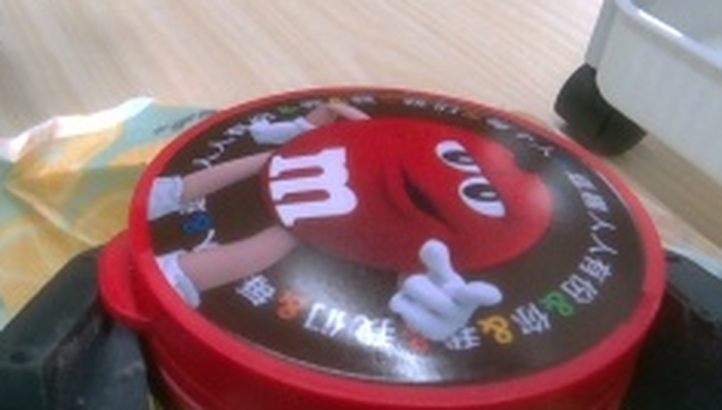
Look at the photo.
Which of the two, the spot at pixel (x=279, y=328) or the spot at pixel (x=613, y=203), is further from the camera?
spot at pixel (x=613, y=203)

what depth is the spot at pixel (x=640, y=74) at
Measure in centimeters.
24

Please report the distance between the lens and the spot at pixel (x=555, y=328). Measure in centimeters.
7

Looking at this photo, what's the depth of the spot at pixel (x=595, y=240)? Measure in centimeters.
8

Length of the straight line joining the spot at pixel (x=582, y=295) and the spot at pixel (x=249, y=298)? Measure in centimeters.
4

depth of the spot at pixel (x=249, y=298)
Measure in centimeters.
7

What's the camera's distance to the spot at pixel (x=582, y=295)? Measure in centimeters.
7

